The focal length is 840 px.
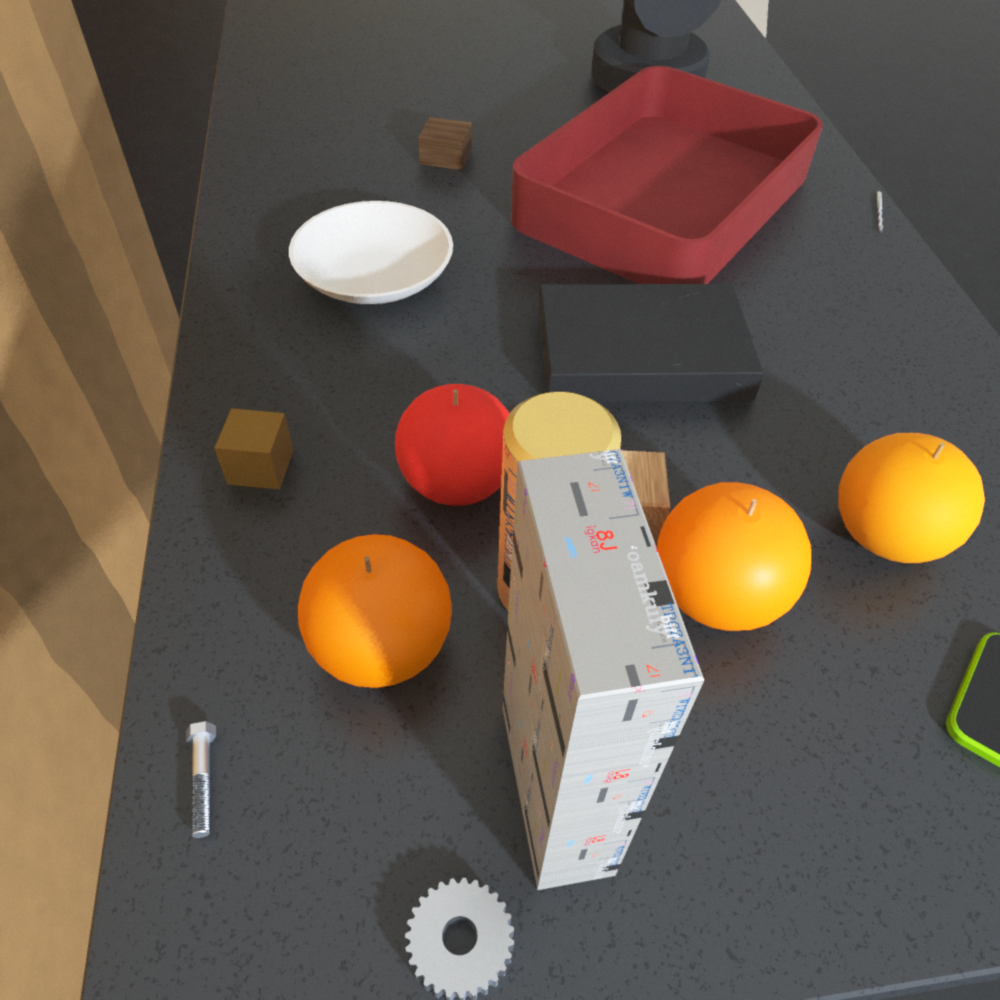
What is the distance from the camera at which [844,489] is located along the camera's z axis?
0.485 m

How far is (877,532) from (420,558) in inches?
9.99

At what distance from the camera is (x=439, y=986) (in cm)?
34.5

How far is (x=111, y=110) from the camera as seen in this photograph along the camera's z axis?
2.727 m

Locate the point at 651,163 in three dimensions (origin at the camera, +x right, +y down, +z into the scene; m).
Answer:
(0.139, -0.308, 0.774)

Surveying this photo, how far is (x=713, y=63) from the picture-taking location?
0.914m

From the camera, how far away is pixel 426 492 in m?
0.491

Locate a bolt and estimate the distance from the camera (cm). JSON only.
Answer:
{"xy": [200, 775], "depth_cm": 40.0}

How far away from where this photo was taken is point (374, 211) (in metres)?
0.682

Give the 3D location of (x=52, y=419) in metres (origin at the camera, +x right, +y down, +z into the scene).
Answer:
(-0.517, -0.093, 0.974)

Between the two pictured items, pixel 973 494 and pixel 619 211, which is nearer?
pixel 973 494

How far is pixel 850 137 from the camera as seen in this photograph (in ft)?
8.957

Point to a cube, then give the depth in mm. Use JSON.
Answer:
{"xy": [254, 448], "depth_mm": 500}

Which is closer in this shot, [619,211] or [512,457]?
[512,457]

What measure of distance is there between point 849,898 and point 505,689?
18.1cm

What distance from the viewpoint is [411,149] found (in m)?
0.785

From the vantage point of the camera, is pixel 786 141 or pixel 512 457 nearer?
pixel 512 457

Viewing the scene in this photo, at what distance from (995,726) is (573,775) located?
0.274 m

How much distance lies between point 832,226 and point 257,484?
528mm
